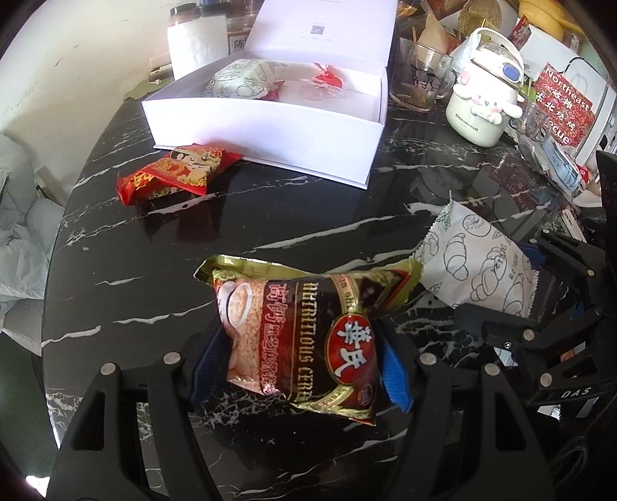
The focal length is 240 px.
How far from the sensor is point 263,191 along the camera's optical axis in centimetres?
17.5

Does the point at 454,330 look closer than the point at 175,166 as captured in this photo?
Yes

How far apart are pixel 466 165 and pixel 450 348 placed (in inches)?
8.72

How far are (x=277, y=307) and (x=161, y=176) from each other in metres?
0.123

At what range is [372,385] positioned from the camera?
80mm

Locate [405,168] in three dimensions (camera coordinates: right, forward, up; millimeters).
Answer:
(101, 204, 76)

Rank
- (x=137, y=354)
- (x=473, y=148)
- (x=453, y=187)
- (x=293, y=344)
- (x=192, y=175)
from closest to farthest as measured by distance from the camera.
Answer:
(x=293, y=344) → (x=137, y=354) → (x=192, y=175) → (x=453, y=187) → (x=473, y=148)

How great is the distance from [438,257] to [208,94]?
0.297 m

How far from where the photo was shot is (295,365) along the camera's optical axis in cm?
7.6

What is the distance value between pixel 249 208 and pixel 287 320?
0.344 feet

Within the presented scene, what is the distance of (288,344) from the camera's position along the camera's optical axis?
0.079 meters

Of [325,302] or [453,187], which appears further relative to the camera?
[453,187]

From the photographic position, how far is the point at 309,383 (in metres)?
0.075

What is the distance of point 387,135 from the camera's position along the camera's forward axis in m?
0.237

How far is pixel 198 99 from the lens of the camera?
0.494 feet

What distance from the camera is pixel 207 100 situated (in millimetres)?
150

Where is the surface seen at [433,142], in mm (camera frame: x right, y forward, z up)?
(166, 243, 131)
